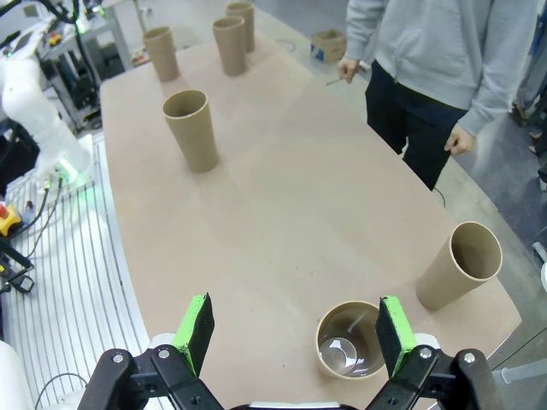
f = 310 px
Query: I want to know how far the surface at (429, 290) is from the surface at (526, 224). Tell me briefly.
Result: It's about 1.72m.
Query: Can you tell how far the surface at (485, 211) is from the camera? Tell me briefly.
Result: Around 1.56m.
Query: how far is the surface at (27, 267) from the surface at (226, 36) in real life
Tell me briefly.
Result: About 0.77m, straight-line.
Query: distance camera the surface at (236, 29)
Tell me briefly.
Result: I'd say 0.71m.
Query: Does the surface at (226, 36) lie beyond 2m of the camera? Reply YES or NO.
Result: NO
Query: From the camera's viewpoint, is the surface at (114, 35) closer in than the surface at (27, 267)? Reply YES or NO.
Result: NO
